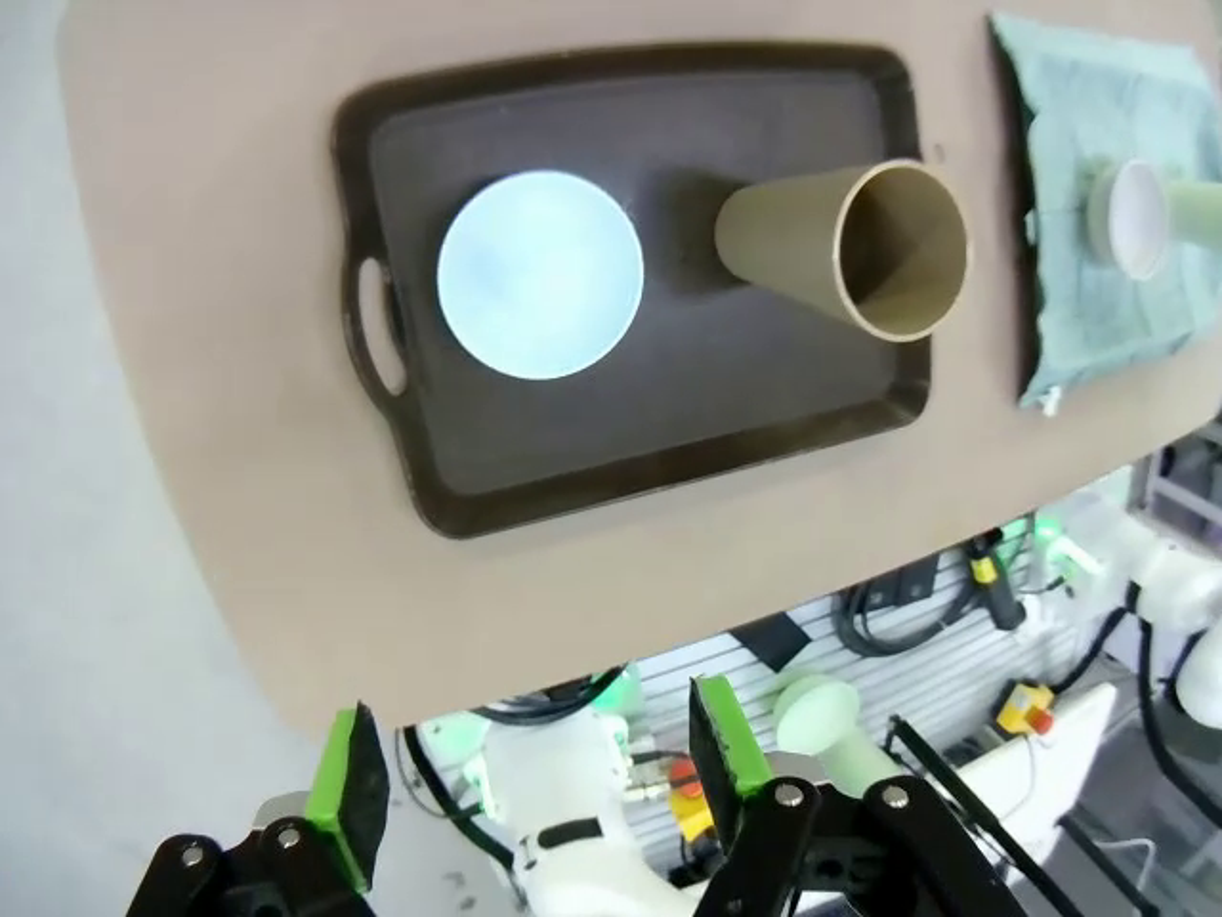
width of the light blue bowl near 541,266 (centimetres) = 11
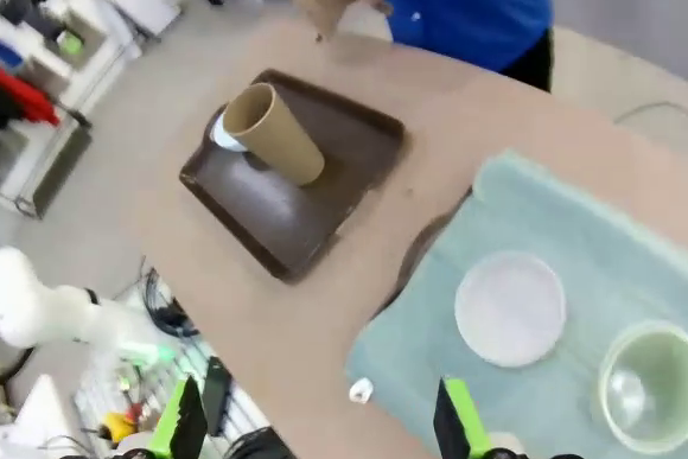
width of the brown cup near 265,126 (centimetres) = 7
